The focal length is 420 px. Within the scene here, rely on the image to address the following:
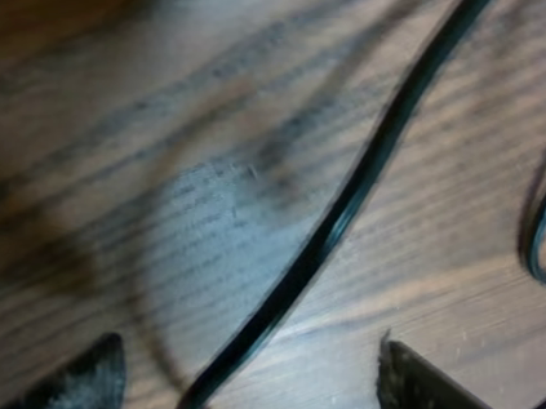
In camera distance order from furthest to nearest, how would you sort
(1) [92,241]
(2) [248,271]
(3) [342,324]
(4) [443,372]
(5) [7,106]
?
(4) [443,372], (3) [342,324], (2) [248,271], (1) [92,241], (5) [7,106]

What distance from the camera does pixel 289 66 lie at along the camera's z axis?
8.1cm

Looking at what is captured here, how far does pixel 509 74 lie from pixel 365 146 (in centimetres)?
3.7

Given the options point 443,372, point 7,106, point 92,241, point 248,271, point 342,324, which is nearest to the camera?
point 7,106

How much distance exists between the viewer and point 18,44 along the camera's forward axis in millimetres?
65

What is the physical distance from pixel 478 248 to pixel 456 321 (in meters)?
0.043

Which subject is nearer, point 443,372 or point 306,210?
point 306,210

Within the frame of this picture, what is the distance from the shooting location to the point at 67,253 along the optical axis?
0.298 ft

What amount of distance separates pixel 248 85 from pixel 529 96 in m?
0.073

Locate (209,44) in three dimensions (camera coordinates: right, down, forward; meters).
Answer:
(-0.011, -0.028, 0.074)

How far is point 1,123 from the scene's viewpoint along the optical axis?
0.071 meters

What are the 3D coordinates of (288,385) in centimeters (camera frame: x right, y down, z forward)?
(0.6, 6.8, 15.7)

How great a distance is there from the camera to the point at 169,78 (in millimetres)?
75

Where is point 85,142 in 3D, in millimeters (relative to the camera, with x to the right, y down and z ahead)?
(-35, -12, 77)

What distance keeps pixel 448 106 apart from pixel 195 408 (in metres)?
0.124

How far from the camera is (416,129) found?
100 mm

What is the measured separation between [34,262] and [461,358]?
179mm

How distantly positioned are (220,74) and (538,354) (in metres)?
0.226

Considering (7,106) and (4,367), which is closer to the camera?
(7,106)

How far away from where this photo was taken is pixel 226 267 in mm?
109

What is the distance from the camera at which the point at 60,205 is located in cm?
8.3

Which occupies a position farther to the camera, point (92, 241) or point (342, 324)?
point (342, 324)

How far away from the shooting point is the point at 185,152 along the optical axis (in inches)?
3.36
